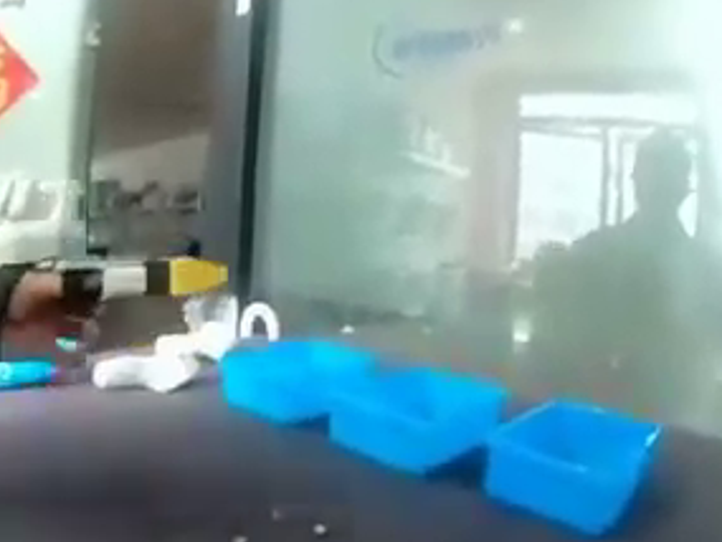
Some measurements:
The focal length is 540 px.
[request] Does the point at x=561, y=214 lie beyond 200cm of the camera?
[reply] no
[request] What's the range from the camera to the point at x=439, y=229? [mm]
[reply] It's about 826mm away.
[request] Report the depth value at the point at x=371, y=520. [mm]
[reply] 347mm.
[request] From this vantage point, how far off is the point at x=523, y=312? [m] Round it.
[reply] Around 0.74m.
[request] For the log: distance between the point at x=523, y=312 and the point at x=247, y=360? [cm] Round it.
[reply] They're about 39cm apart.
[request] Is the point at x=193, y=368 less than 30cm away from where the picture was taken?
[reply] no
